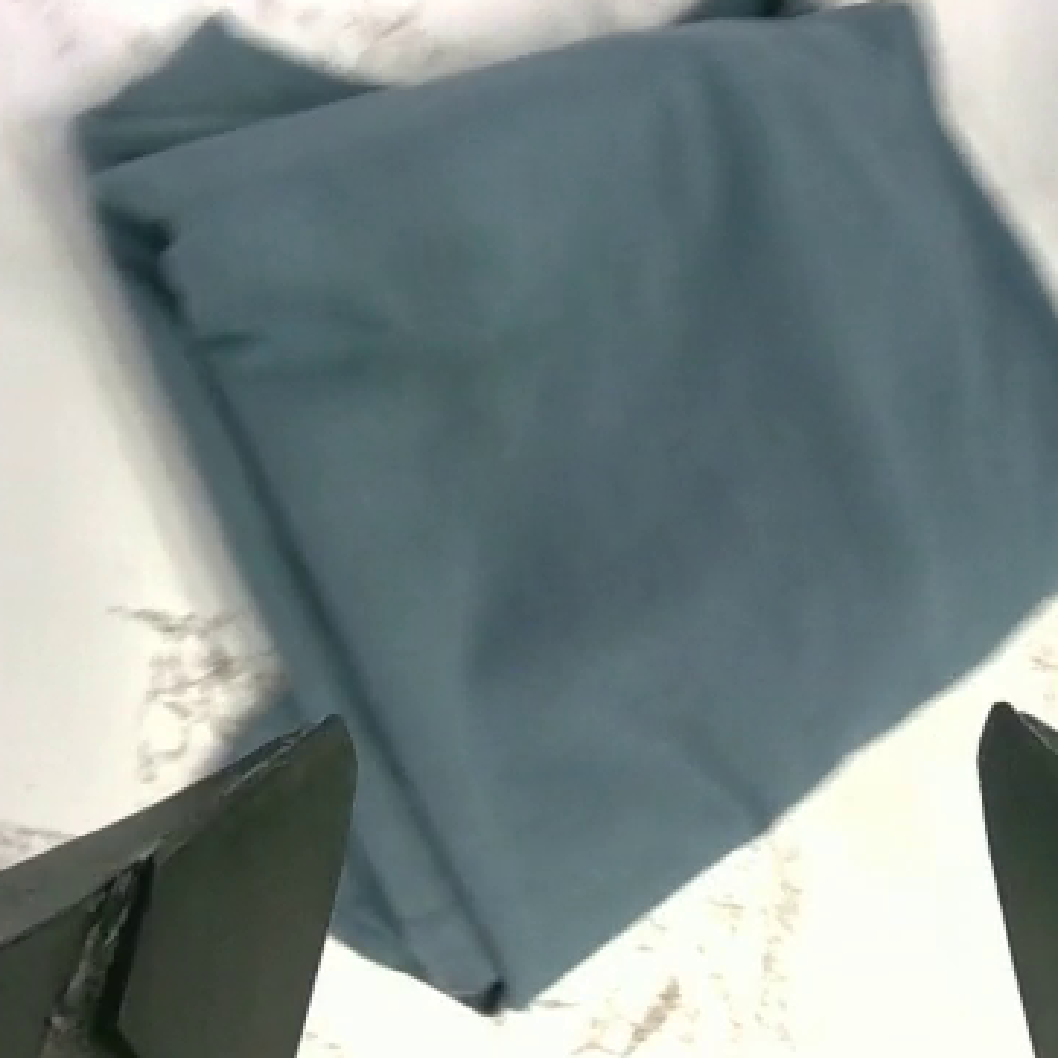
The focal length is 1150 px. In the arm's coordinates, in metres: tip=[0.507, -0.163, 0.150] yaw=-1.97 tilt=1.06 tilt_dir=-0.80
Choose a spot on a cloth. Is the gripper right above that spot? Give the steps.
Cloth: at (645, 421)
Spot straight below the gripper: (350, 713)
Offset right in the image ≈ 0.065 m
Offset up in the image ≈ 0.068 m
Image right, in the arm's axes = (cos(yaw), sin(yaw)) = (cos(-1.97), sin(-1.97)) = (-0.389, -0.921)
Image up, in the arm's axes = (-sin(yaw), cos(yaw)) = (0.921, -0.389)
Move = offset right × image right + offset up × image up = 0.065 × (-0.389, -0.921) + 0.068 × (0.921, -0.389) = (0.037, -0.086) m
Target = tip + move = (0.507, -0.163) + (0.037, -0.086) = (0.544, -0.249) m
Distance to move = √(0.037² + (-0.086)²) = 0.094 m
Lined up (within 0.02 m)? 0.094 ≥ 0.02, so no
